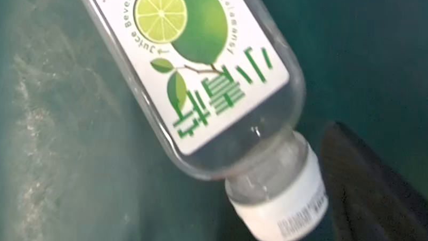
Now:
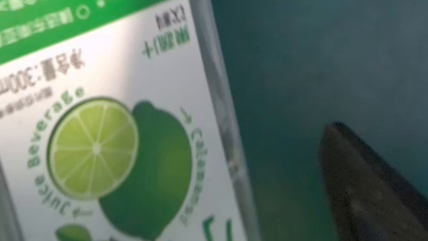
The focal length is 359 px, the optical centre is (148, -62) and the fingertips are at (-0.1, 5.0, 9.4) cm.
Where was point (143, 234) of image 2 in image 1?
[204, 61]
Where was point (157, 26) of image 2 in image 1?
out of view
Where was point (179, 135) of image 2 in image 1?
out of view
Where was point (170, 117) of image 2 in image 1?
out of view
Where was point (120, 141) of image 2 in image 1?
[174, 7]
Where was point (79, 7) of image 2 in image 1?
out of view
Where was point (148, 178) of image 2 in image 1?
[198, 27]
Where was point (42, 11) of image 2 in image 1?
out of view
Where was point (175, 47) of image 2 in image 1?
out of view
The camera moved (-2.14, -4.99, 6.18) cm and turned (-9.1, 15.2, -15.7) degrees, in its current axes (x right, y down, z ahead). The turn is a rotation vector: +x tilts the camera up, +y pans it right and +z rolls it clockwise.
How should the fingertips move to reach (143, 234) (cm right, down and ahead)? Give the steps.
Match in image 1: (204, 61)
Lens distortion: small
With the camera's turn undone = (204, 61) rotated by (9.1, -15.2, 15.7) degrees = (82, -2)
Disparity in y = -2 - 234 = -236 px
Pixels from centre = -2 - (-62) = 60 px
Depth = (focal length × move down - pixels from centre × move ahead) / disparity = (359 × (-4.99) - 60 × 6.18) / (-236) = (-1791.41 - 370.8) / (-236) = -2162.21 / (-236) = 9.2 cm
Right of the camera ≈ -0.1 cm
Down from the camera ≈ 7.1 cm
Offset = (right, down, depth) - fingertips = (-0.1, 7.1, 9.2) - (-0.1, 5.0, 9.4) = (0.0, 2.1, -0.2) cm
Would the fingertips close on that exact spot? maybe
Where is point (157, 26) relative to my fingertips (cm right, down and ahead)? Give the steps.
Match in image 1: out of view, so can't triangulate
Estimated depth ≈ 8.9 cm
Right of the camera ≈ 0.2 cm
Down from the camera ≈ 2.0 cm
Offset = (right, down, depth) - fingertips = (0.2, 2.0, 8.9) - (-0.1, 5.0, 9.4) = (0.3, -3.0, -0.5) cm
Would the fingertips close on that exact spot? no
